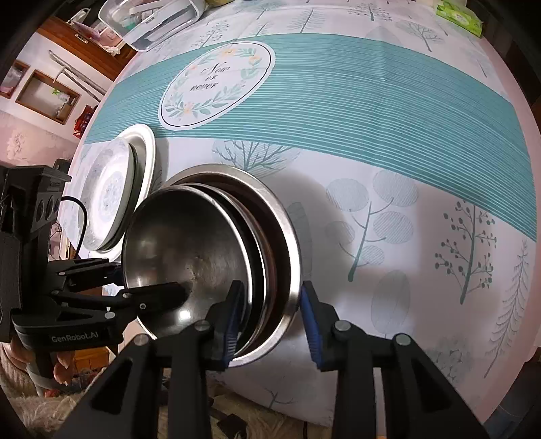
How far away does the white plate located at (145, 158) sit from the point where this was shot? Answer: 0.227 m
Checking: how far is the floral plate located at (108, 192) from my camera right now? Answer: 0.248 m
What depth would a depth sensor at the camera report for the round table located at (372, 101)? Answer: 0.164 m
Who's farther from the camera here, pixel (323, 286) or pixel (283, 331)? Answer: Pixel (323, 286)
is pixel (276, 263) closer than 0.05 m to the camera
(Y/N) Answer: N
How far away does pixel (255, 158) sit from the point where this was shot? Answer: 0.193 m
